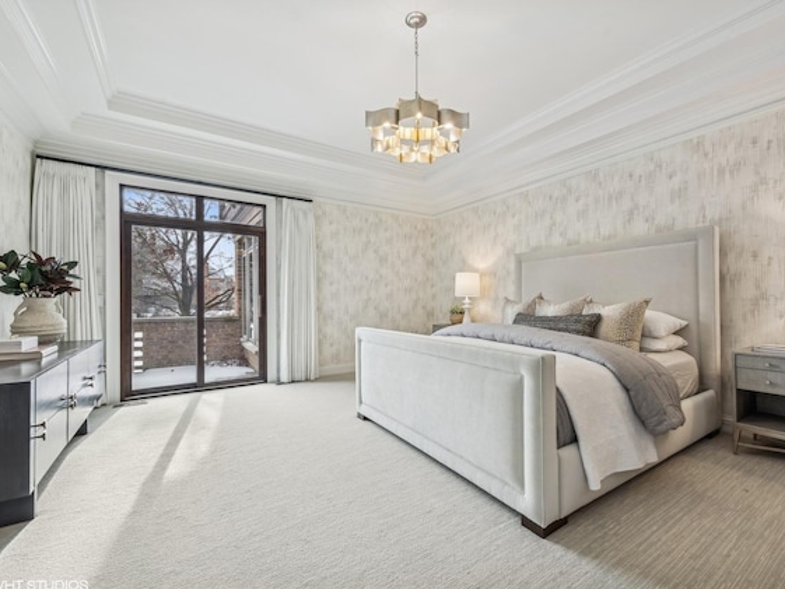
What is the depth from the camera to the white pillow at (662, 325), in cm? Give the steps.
Edge pixels: (643, 321), (687, 325)
Actual span across the view ≈ 33.8 cm
Span in the image = √((687 - 643)² + (325 - 321)²) = 44 px
Focal length ≈ 370 px
Distance from the camera = focal length · actual span / span in the image = 370 · 33.8 / 44 = 284.2 cm
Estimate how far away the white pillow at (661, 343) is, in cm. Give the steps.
Edge pixels: (640, 345), (687, 341)
Actual span across the view ≈ 35.2 cm
Span in the image = √((687 - 640)² + (345 - 341)²) = 47 px
Distance from the camera = focal length · actual span / span in the image = 370 · 35.2 / 47 = 277.1 cm
